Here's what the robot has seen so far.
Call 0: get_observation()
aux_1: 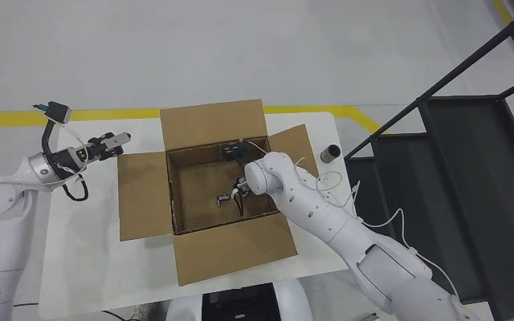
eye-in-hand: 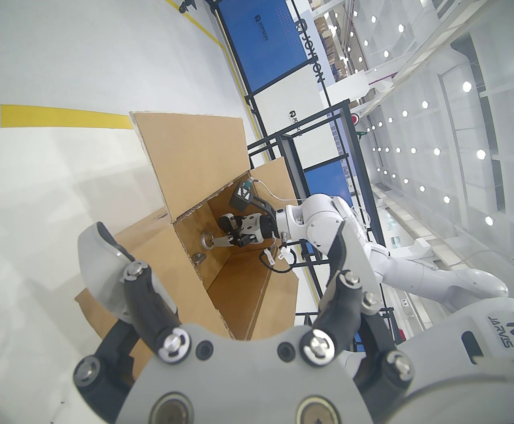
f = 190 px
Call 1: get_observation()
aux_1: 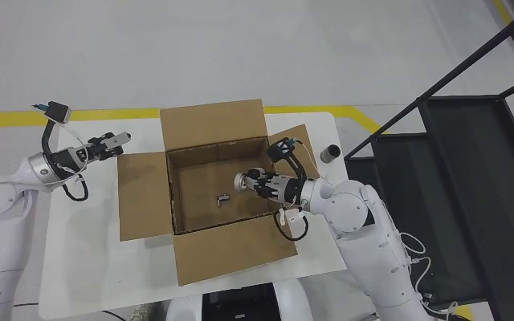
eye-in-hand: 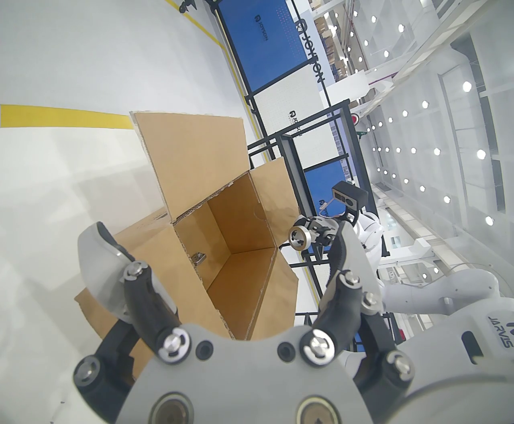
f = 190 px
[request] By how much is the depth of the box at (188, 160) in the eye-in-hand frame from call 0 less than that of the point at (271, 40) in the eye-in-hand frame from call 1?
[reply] 2.42 m.
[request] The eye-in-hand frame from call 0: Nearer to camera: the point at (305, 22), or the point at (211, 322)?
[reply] The point at (211, 322).
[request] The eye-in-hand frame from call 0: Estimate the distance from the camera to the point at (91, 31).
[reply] Approx. 1.03 m.
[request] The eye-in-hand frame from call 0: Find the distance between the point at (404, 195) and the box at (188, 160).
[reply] Approx. 6.87 m.
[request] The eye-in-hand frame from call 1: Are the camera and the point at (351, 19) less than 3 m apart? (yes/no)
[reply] No.
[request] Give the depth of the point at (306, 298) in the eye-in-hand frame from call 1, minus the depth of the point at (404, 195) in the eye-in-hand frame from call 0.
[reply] -2.31 m.
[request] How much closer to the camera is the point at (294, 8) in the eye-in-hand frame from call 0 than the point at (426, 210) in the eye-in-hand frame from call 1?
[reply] 2.36 m.
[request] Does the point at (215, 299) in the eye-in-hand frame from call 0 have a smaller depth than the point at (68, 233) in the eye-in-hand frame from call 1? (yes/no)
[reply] No.
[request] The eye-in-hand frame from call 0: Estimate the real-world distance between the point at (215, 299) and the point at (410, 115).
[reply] Approx. 6.15 m.
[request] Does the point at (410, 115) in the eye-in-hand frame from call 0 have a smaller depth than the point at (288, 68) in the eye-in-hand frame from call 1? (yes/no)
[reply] No.
